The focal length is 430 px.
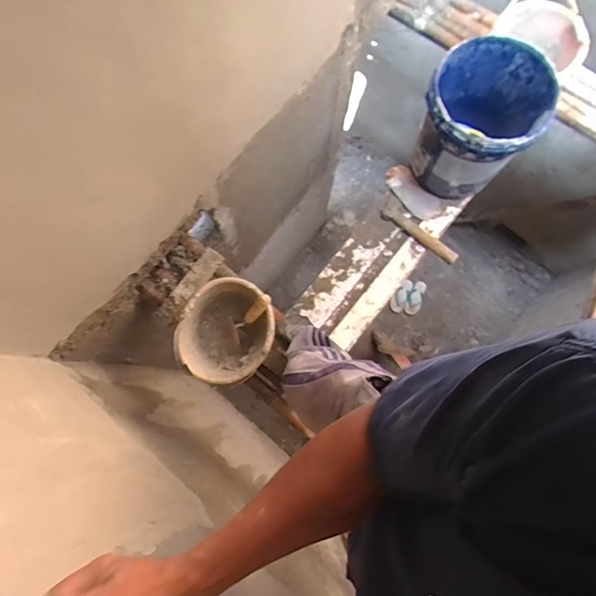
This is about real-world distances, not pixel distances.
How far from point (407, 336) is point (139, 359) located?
1571 mm

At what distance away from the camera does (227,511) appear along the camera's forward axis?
1171 millimetres

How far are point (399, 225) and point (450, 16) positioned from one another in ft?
2.326

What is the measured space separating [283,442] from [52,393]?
1736mm

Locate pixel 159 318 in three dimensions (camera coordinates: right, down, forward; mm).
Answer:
(-405, 60, 1256)

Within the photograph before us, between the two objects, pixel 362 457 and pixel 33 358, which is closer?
pixel 362 457

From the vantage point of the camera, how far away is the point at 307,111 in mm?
1324

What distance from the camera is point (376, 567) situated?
383 mm

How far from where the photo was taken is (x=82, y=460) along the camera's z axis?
830 mm

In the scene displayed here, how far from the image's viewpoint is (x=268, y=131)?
122.7 centimetres

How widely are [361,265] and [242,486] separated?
81.8cm

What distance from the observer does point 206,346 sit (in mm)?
1242

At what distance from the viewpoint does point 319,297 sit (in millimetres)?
1247

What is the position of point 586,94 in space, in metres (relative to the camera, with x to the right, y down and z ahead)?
(0.775, -0.548, 1.151)

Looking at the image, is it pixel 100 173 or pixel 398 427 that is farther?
pixel 100 173

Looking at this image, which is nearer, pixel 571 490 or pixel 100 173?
pixel 571 490

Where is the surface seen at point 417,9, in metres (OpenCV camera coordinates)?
(0.365, -0.884, 1.312)

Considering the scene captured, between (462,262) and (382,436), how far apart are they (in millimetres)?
2456

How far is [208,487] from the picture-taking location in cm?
119.9

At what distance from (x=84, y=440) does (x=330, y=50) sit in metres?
1.157

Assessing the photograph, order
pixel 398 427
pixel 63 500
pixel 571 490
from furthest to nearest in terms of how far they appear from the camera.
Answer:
pixel 63 500 > pixel 398 427 > pixel 571 490

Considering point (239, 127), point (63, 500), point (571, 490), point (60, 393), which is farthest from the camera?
point (239, 127)

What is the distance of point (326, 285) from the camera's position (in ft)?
4.127
